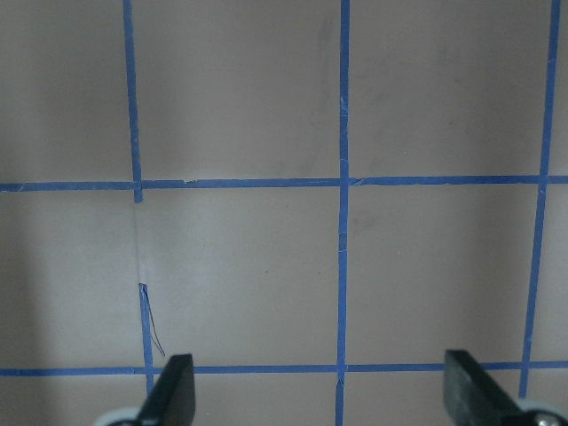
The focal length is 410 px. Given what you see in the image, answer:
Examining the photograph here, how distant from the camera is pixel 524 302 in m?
0.515

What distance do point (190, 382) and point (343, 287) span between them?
0.385 m

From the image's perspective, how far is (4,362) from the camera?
1.709 ft

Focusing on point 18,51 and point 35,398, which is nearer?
point 18,51

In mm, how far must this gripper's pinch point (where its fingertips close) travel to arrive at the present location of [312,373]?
399

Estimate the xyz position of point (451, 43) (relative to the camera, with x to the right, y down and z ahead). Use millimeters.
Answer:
(187, -193, 462)

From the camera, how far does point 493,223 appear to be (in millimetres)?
497

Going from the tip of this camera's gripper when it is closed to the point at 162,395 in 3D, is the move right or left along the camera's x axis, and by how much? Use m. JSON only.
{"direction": "left", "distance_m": 0.047}

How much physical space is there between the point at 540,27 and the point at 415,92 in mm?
154

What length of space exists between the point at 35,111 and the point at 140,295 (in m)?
0.247

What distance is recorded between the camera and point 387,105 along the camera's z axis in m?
0.474

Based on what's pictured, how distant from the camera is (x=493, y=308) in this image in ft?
1.692

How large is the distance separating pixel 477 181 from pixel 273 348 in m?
0.323

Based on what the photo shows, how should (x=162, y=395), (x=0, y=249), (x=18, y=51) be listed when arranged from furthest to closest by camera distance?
(x=0, y=249) → (x=18, y=51) → (x=162, y=395)

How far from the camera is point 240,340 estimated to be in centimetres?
52.1

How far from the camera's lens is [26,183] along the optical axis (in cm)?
48.7

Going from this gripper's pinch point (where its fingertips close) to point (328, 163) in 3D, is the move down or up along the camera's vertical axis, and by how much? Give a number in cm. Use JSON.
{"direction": "up", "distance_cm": 11.7}

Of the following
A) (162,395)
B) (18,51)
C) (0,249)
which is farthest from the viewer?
(0,249)

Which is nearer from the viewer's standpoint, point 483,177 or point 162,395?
point 162,395

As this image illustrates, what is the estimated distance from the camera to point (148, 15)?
1.497 ft

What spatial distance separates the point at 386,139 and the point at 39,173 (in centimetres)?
41.0

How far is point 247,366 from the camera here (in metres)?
0.527

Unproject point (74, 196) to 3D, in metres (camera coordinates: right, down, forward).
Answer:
(-0.250, -0.021, 0.490)

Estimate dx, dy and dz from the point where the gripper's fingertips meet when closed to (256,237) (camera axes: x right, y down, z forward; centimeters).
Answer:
(-4.7, -3.0, 33.9)

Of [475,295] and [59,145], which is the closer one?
[59,145]

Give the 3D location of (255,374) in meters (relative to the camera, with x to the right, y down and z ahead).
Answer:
(-0.038, 0.207, 0.530)

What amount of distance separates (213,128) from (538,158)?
383 mm
